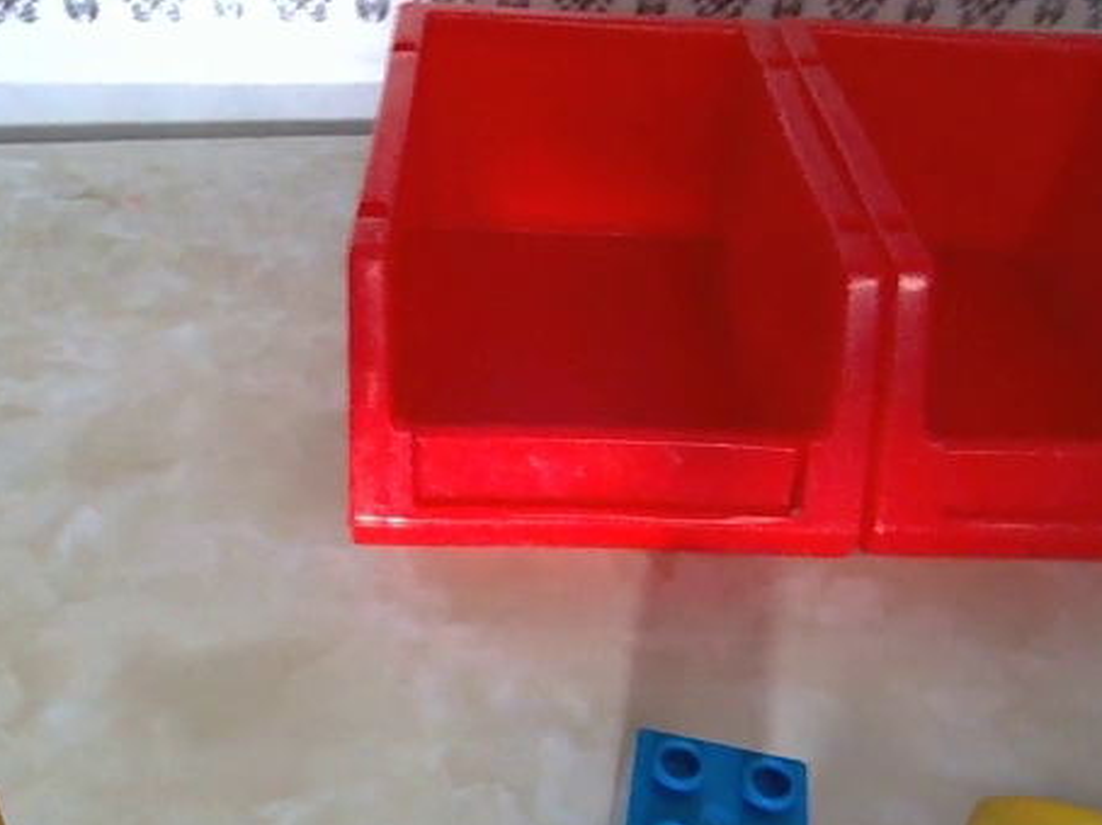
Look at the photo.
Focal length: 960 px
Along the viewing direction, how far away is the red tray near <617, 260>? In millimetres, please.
I'd say 347 millimetres.
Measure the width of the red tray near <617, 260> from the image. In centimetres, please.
Just about 11.7 centimetres.
